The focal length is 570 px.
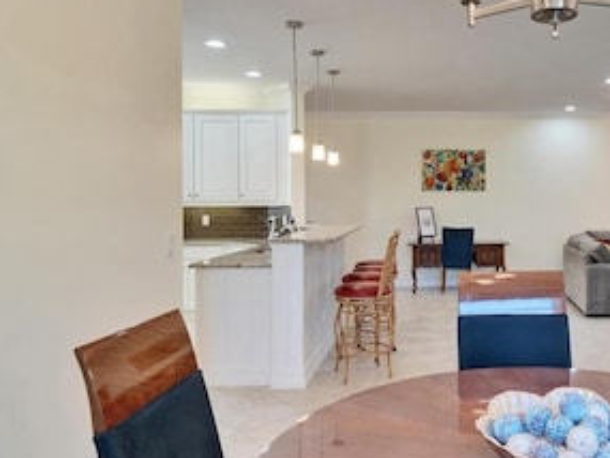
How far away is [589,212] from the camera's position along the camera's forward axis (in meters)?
7.37

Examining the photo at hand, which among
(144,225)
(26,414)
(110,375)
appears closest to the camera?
(110,375)

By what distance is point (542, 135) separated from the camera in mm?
7477

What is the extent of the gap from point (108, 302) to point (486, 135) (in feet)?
20.9

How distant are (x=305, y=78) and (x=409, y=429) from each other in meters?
4.89

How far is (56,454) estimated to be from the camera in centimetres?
218

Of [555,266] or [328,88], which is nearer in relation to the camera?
[328,88]

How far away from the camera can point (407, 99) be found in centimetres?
681

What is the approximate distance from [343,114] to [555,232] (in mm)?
3418

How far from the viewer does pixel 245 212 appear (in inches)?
270

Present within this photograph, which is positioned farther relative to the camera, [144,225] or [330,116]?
[330,116]

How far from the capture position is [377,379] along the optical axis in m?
4.08

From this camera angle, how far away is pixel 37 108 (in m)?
2.03

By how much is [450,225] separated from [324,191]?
1.83 meters

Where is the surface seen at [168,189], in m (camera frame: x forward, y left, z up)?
(2.90, 0.59, 0.19)

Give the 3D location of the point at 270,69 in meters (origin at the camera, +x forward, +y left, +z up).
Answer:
(5.54, 0.26, 1.51)

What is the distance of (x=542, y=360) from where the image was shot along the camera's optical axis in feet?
6.14

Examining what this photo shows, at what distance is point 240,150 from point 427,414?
5.28 metres

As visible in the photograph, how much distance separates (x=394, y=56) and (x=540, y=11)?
3.61m

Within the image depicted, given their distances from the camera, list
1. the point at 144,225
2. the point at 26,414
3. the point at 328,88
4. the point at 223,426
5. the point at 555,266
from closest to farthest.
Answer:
1. the point at 26,414
2. the point at 144,225
3. the point at 223,426
4. the point at 328,88
5. the point at 555,266

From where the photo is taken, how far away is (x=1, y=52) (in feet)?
6.21

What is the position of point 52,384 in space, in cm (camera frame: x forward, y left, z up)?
(214, 78, -50)
